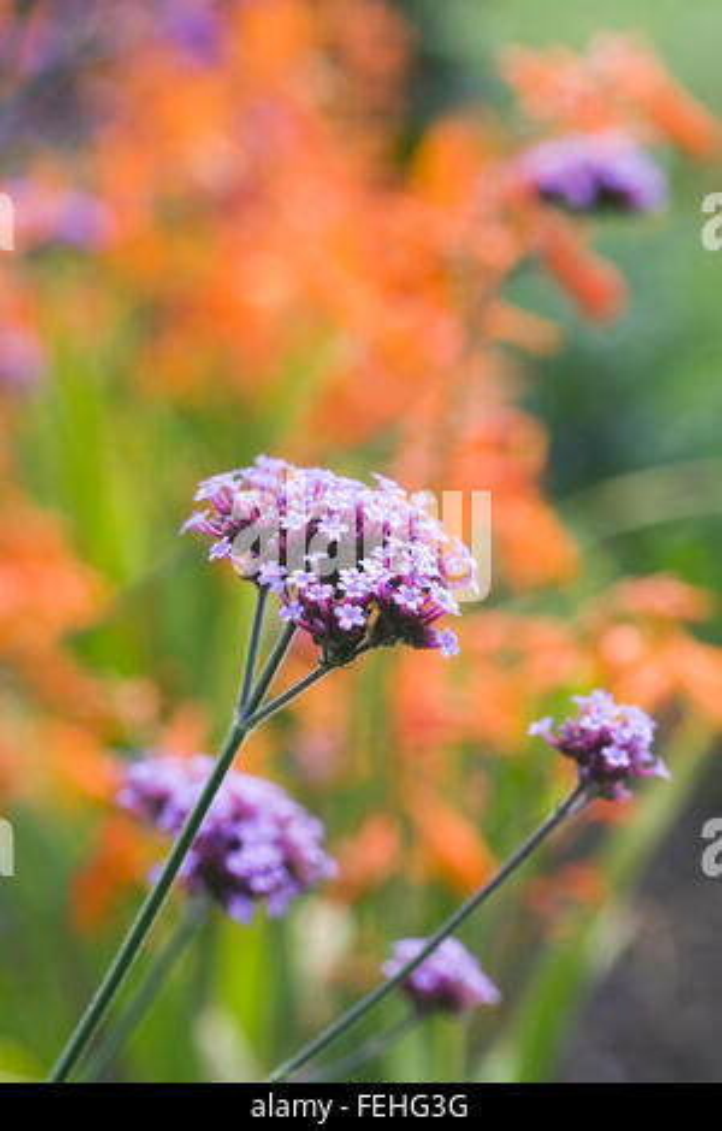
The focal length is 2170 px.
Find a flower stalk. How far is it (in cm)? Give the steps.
Pixel: (436, 937)
Opposite edges: (268, 1081), (593, 790)
Span in the image = √((593 − 268)² + (1081 − 790)²) = 436 px
Actual span ≈ 7.2 cm
Depth = focal length × actual span / span in the image = 2170 × 7.2 / 436 = 35.8 cm
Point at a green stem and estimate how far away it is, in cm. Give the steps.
Pixel: (169, 867)
Opposite edges: (58, 1079), (290, 626)
Span in the image = √((290 − 58)² + (1079 − 626)²) = 509 px
Actual span ≈ 7.8 cm
Depth = focal length × actual span / span in the image = 2170 × 7.8 / 509 = 33.3 cm
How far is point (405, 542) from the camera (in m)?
0.334
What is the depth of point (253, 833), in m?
0.382
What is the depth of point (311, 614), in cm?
33.0
